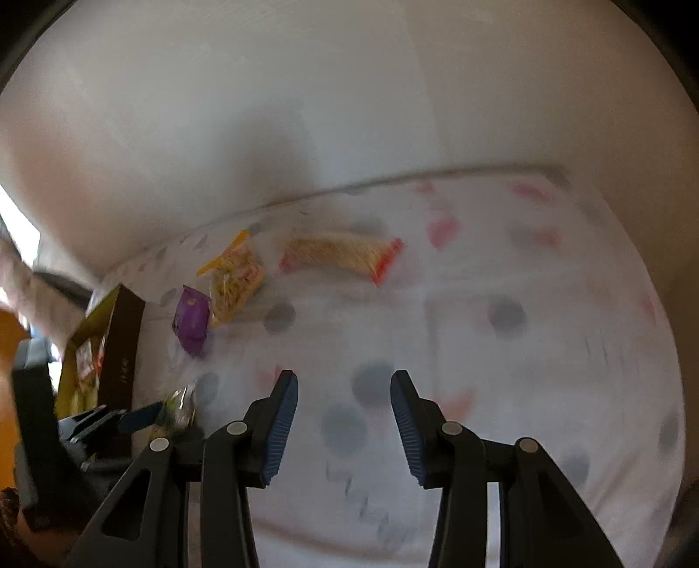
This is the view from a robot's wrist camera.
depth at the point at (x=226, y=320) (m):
0.22
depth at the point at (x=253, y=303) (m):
0.24
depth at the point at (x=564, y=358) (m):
0.12
